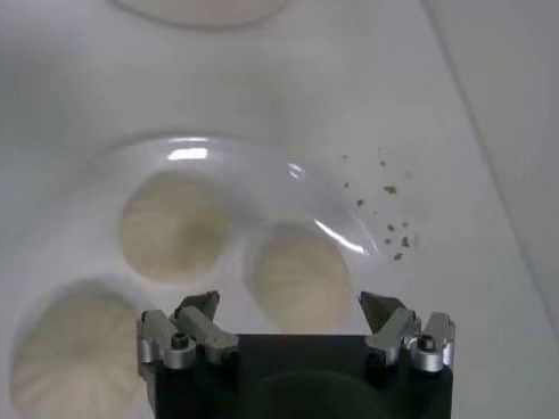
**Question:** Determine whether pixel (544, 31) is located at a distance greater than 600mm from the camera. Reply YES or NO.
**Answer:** NO

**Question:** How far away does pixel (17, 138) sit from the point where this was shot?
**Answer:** 282mm

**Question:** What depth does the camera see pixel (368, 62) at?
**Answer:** 403mm

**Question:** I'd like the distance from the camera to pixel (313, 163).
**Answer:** 336mm

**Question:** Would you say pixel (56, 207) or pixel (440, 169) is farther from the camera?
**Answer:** pixel (440, 169)

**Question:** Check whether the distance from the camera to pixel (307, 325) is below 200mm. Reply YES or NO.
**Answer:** NO

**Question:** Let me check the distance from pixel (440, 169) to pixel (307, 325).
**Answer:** 217mm

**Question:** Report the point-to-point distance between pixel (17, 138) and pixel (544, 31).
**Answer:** 493mm

